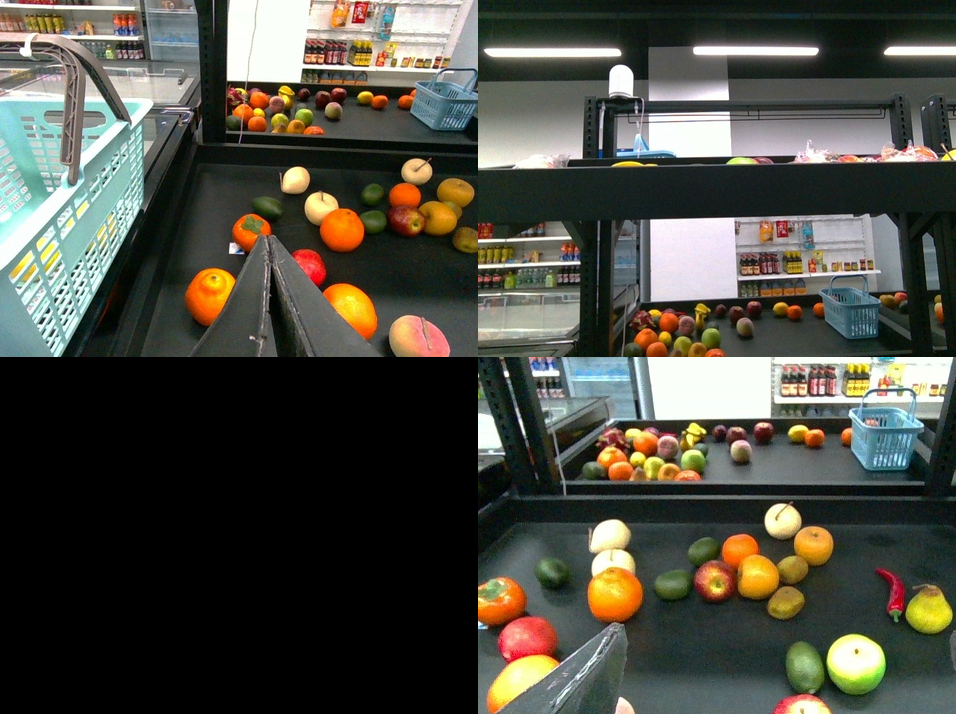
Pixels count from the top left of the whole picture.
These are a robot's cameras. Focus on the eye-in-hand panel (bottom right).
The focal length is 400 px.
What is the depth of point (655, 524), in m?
1.057
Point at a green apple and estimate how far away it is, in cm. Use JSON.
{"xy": [856, 664], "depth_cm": 56.6}
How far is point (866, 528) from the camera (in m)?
1.025
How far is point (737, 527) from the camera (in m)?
1.046
